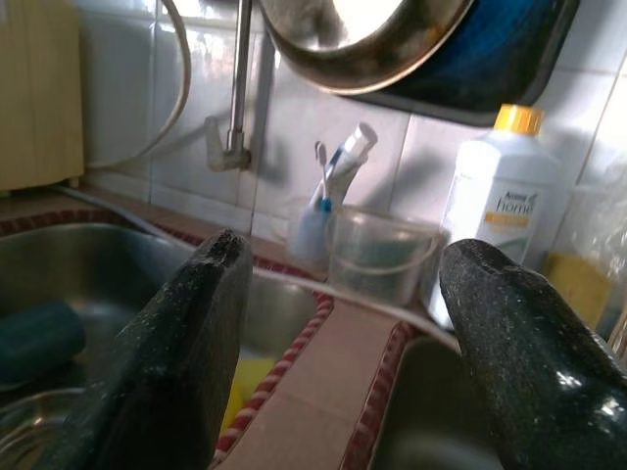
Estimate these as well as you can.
How far does the camera sit from point (279, 209), in cm? Answer in JSON.
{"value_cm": 56.6}
How far does the camera sit from point (431, 67), in cm? Answer in JSON.
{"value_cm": 40.2}
How far does the camera sit from point (561, 273), in cm? Answer in JSON.
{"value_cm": 42.2}
How far does the camera sit from point (62, 352), in cm? Answer in JSON.
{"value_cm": 46.5}
How far does the camera sit from point (409, 253), in cm? Answer in JSON.
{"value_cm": 40.3}
How far does the camera sit from point (602, 58), in cm? Answer in JSON.
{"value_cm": 39.7}
